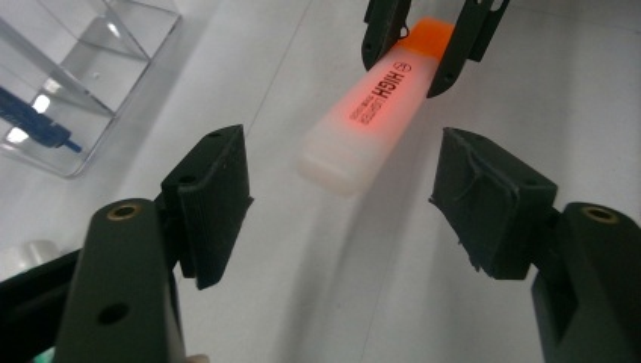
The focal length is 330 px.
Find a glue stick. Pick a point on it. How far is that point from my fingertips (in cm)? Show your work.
Where the fingertips would meet: pixel (335, 167), depth ≈ 10.8 cm
Glue stick: pixel (349, 141), depth ≈ 10.5 cm
Forward = object depth - fingertip depth = 10.5 - 10.8 = -0.3 cm
Right of the fingertips ≈ 0.5 cm
Down from the fingertips ≈ -0.8 cm
Distance = √(forward² + right² + down²) = √((-0.3)² + 0.5² + (-0.8)²) = 1.0 cm
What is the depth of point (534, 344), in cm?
14.0
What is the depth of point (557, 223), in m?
0.073
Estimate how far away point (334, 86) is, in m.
0.192
